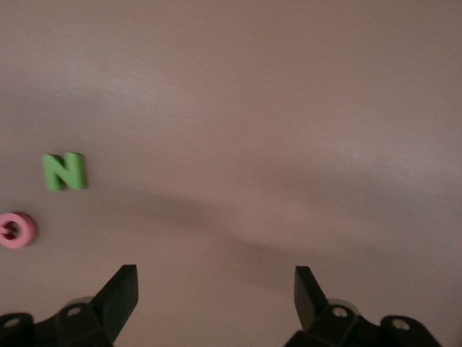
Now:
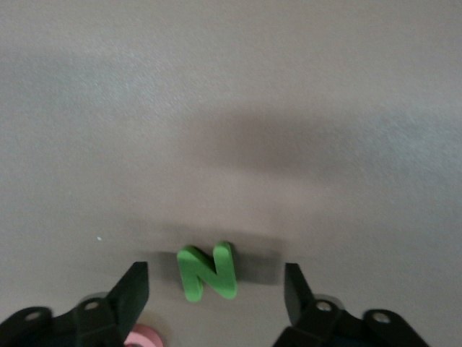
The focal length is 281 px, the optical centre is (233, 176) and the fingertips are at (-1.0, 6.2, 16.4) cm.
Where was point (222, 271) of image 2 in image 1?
[72, 168]
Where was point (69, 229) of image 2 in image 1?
out of view
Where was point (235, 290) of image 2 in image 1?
[81, 183]
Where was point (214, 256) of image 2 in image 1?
[66, 158]
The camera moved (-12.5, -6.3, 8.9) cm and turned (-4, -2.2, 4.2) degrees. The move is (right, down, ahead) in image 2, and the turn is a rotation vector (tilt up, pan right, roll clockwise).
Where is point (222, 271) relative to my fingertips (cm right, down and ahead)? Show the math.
Match in image 1: (72, 168)
Lens distortion: small
With the camera's turn undone = (72, 168) rotated by (4, 2.2, -4.2) degrees = (85, 160)
Disparity in x = 85 - 222 = -137 px
Pixels from centre = 85 - 233 = -148 px
Depth = (focal length * move right - pixels from centre * move ahead) / disparity = (281 * (-12.5) - (-148) * 8.9) / (-137) = (-3512.5 - (-1317.2)) / (-137) = -2195.3 / (-137) = 16.0 cm
Right of the camera = (x - centre x) * depth / focal length = (222 - 233) * 16.0 / 281 = -0.6 cm
Down from the camera = (y - centre y) * depth / focal length = (271 - 176) * 16.0 / 281 = 5.4 cm
Offset = (right, down, depth) - fingertips = (-0.6, 5.4, 16.0) - (-1.0, 6.2, 16.4) = (0.4, -0.8, -0.4) cm
Between the fingers? yes
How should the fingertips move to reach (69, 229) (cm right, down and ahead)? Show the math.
Match in image 1: out of view, so can't triangulate
Depth by eye ≈ 16.3 cm
Right of the camera = (x - centre x) * depth / focal length = (69 - 233) * 16.3 / 281 = -9.5 cm
Down from the camera = (y - centre y) * depth / focal length = (229 - 176) * 16.3 / 281 = 3.1 cm
Offset = (right, down, depth) - fingertips = (-9.5, 3.1, 16.3) - (-1.0, 6.2, 16.4) = (-8.5, -3.1, -0.1) cm
Between the fingers? no
